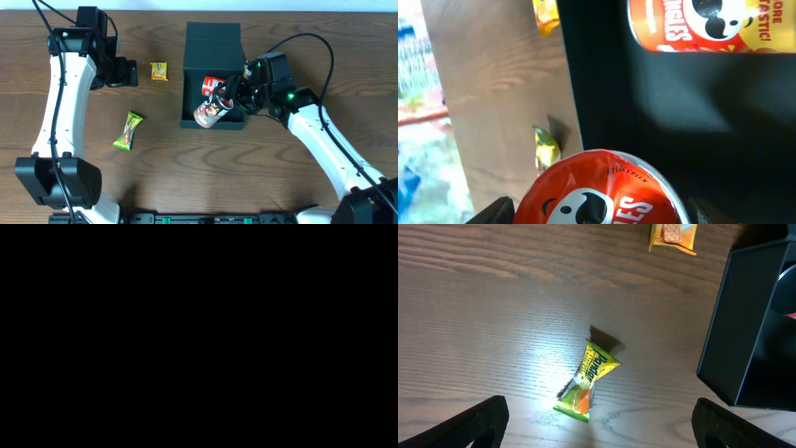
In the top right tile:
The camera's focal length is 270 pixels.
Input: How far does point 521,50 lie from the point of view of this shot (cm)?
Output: 42.8cm
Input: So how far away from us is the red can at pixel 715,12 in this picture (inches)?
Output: 5.3in
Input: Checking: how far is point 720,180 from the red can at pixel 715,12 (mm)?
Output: 151mm
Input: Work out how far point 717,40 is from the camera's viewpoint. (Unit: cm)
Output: 14.2cm
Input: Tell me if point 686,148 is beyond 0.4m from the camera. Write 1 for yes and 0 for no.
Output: 0
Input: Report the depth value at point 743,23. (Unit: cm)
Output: 12.9cm
